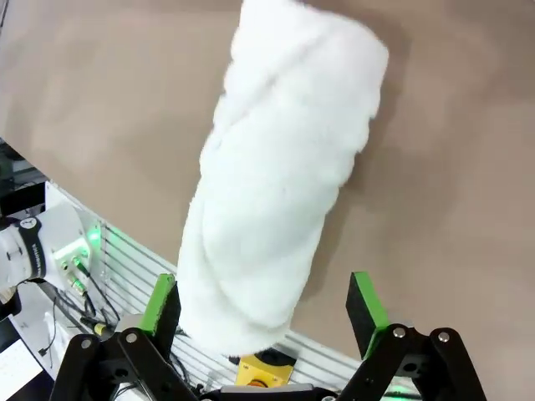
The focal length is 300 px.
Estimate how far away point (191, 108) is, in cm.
22.7
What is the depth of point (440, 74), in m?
0.152
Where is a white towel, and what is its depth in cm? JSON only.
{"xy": [276, 192], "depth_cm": 13.9}
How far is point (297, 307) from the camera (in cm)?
23.6
